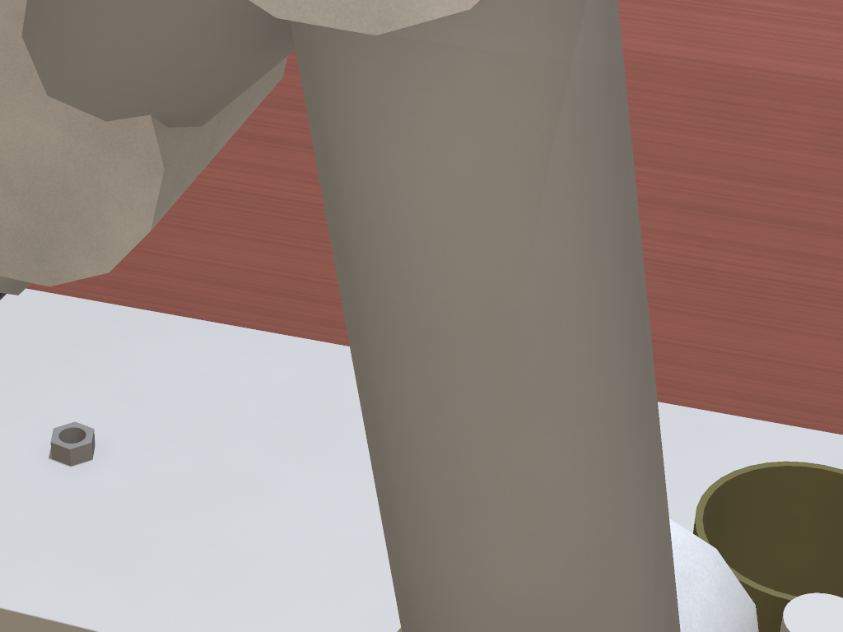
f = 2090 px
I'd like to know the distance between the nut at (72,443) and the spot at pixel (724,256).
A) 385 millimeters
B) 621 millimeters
A
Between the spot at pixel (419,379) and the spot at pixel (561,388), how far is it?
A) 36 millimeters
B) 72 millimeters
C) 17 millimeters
A
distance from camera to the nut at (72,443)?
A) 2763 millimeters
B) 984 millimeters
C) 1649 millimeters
B
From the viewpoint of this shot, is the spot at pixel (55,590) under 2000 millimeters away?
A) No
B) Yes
B
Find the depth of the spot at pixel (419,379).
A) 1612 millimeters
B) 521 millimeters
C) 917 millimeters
B
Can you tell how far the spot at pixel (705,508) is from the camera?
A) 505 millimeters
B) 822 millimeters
B
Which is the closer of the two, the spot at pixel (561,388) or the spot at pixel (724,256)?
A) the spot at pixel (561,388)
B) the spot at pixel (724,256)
A
